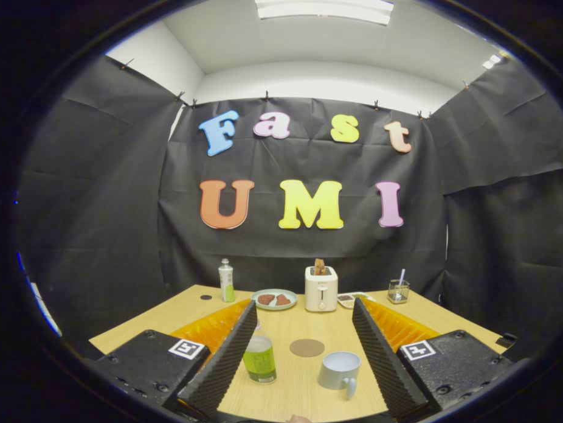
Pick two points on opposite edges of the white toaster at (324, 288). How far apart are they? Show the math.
True size ≈ 11.6 cm
Endpoints: (305, 288), (337, 288)
Apparent size = 337 - 305 = 32 px
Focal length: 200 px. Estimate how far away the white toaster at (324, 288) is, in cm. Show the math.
Distance from the camera = focal length * true size / apparent size = 200 * 11.6 / 32 = 72.5 cm
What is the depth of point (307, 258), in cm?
98.9
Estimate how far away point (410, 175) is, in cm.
107.7
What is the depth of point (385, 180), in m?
1.079
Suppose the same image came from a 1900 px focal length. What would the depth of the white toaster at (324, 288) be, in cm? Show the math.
Distance from the camera = focal length * true size / apparent size = 1900 * 11.6 / 32 = 688.8 cm
